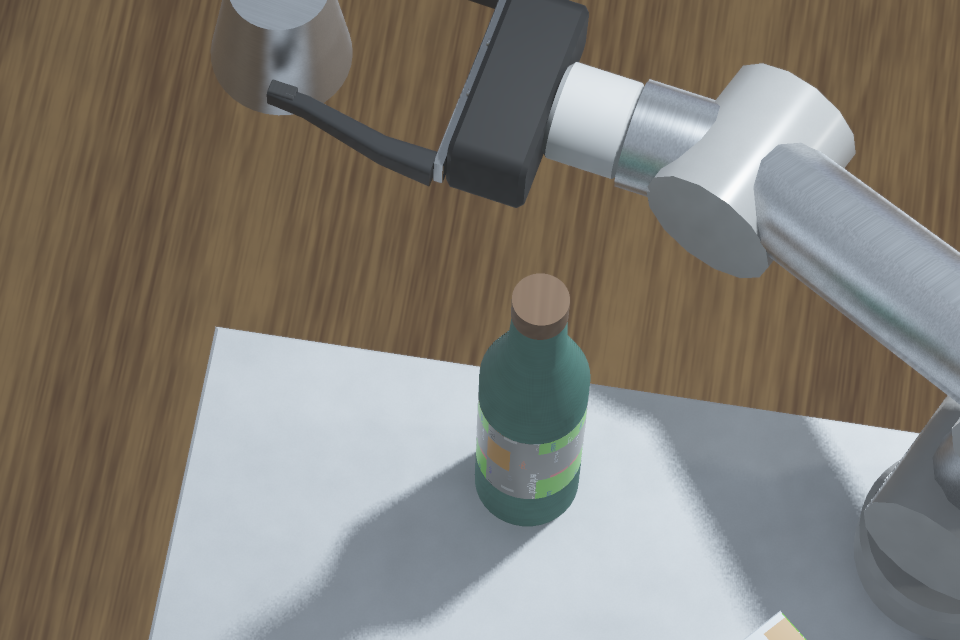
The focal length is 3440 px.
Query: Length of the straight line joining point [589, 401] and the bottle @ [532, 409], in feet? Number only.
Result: 0.6
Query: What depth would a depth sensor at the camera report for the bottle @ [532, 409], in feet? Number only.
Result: 6.0
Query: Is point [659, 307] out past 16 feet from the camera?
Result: No.
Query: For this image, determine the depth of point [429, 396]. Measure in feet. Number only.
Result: 6.6
